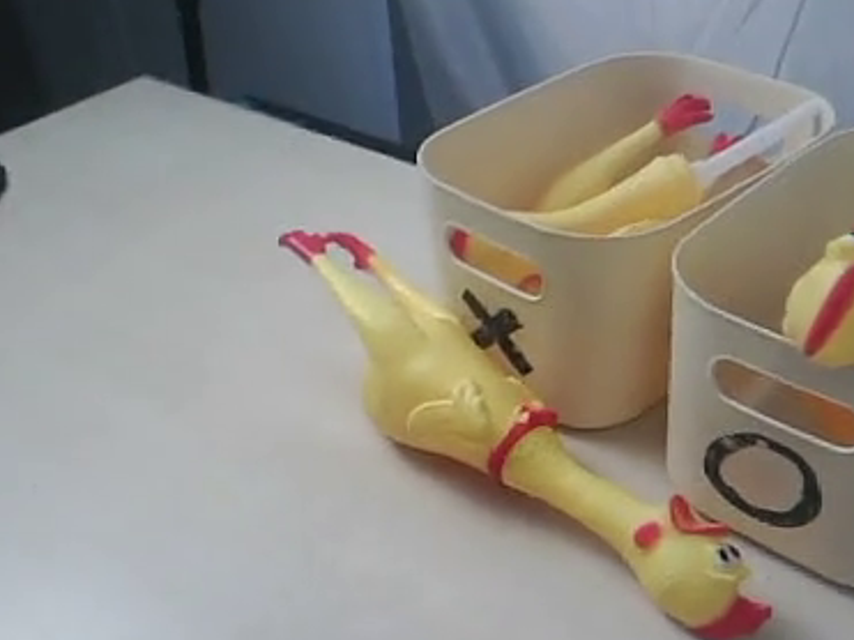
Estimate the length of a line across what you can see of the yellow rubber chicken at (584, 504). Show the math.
Physical span ≈ 27.6 cm
Edge pixels: (352, 320), (749, 634)
Apparent span = √((749 - 352)² + (634 - 320)²) = 506 px
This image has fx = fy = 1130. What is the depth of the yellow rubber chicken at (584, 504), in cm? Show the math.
Distance from the camera = focal length · physical span / apparent span = 1130 · 27.6 / 506 = 61.6 cm
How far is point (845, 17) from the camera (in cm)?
84.1
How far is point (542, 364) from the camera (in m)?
0.667
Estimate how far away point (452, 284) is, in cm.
68.7
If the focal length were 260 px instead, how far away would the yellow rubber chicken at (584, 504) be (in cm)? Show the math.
Distance from the camera = focal length · physical span / apparent span = 260 · 27.6 / 506 = 14.2 cm
